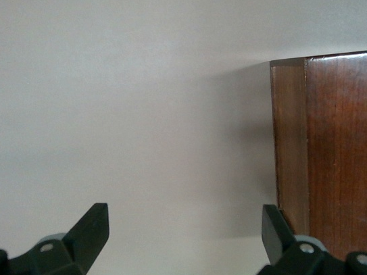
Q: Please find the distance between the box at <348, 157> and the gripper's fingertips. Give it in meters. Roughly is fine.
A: The gap is 0.30 meters.
